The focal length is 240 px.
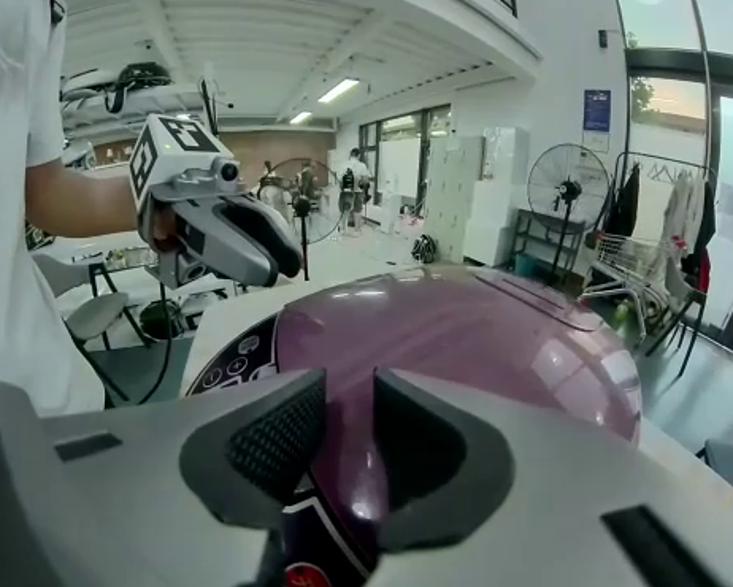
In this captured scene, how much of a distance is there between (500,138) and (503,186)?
60.2 cm

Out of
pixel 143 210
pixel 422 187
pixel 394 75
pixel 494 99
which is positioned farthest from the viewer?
pixel 422 187

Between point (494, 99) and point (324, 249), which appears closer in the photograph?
point (494, 99)

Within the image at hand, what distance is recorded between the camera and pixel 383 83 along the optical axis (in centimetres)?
322.1

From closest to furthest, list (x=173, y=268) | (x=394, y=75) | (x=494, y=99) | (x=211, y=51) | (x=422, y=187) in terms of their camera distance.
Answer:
(x=173, y=268)
(x=211, y=51)
(x=494, y=99)
(x=394, y=75)
(x=422, y=187)

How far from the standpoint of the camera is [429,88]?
310.5cm

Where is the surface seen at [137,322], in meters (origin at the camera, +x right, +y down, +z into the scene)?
(-1.721, 0.291, 1.400)

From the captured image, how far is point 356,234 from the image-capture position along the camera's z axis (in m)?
4.803

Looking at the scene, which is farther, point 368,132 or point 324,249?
point 368,132

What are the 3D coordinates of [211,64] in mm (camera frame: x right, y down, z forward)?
(-847, -1227, 798)

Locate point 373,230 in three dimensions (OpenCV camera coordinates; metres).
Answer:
(0.162, -1.349, 5.062)

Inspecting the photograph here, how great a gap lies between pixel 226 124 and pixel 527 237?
20.800ft

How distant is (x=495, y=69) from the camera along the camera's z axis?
2.125m

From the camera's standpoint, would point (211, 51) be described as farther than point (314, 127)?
No

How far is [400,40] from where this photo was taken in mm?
1832

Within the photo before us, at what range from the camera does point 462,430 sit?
0.191ft

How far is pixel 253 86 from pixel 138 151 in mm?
4742

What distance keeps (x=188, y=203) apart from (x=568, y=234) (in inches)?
122.05

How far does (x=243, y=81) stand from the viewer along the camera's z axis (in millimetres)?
2685

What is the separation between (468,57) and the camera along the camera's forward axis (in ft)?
6.826

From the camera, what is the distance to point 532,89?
194.1 cm

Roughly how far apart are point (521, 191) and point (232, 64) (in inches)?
164.41

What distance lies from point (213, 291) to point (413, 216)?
388.9 cm
